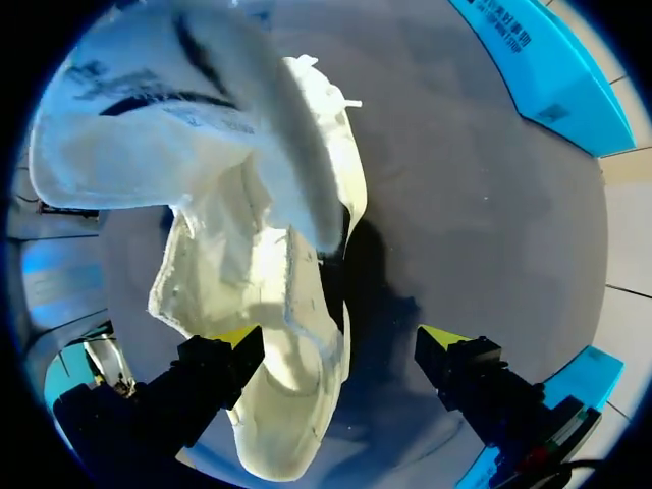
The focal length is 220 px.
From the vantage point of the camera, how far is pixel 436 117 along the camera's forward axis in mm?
164

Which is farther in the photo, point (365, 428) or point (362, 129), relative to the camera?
point (365, 428)

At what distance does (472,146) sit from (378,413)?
0.299 metres

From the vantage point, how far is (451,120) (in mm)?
164

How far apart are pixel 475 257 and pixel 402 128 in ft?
0.446

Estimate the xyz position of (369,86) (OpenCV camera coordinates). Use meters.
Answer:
(0.028, -0.161, 0.163)

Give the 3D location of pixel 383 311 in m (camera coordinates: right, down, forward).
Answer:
(0.037, 0.052, 0.178)

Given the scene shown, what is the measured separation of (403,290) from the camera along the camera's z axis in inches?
6.92

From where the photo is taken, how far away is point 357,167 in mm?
162

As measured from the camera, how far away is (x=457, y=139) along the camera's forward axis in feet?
0.543

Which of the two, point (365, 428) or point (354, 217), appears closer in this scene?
point (354, 217)

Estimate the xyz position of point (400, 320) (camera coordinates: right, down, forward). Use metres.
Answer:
(0.053, 0.062, 0.178)

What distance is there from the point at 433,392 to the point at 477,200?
0.207 metres

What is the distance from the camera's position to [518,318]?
176 mm

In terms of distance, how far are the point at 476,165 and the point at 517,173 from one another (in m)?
0.063

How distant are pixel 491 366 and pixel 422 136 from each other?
0.185 metres

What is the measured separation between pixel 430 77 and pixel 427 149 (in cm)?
9.8

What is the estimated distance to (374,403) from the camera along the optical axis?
18.5 centimetres

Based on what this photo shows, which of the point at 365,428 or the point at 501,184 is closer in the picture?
the point at 501,184

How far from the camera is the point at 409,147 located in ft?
0.549

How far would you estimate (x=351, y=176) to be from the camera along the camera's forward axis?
161 millimetres
